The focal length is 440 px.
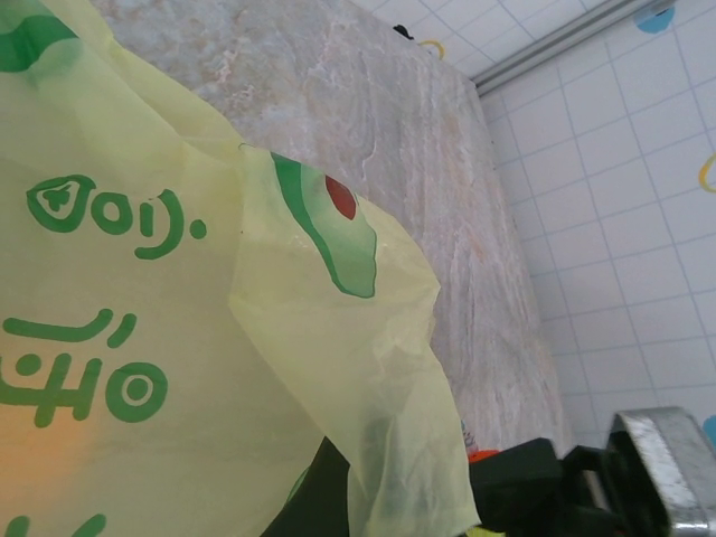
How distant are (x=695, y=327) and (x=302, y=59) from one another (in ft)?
2.139

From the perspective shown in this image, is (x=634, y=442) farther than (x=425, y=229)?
No

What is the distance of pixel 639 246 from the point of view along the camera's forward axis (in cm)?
67.0

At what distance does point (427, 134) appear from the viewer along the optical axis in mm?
564

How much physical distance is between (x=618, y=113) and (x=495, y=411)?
0.509 metres

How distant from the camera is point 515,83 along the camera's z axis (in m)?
0.775

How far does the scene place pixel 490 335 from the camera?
1.812ft

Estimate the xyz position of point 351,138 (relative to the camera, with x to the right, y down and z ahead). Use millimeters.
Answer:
(-5, -130, 430)

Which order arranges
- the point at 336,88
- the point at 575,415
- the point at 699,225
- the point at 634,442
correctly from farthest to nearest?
the point at 575,415 → the point at 699,225 → the point at 336,88 → the point at 634,442

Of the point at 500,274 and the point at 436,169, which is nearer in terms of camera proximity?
the point at 436,169

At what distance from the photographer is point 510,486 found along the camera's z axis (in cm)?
19.6

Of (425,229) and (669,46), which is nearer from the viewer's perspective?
(425,229)

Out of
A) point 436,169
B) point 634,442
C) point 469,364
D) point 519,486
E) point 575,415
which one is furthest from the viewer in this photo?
point 575,415

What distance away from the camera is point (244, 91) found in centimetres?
33.6

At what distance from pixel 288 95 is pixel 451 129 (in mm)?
325

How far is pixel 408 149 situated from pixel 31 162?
399mm

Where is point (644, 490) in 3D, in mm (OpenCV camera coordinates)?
(100, 77, 151)

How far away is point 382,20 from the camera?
54.6 cm

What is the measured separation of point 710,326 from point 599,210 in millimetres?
226

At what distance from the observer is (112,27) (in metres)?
0.264

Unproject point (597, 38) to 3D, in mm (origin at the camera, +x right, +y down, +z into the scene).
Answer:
(385, -370, 691)

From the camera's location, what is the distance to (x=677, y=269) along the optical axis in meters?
0.642

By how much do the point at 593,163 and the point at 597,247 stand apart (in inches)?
5.36
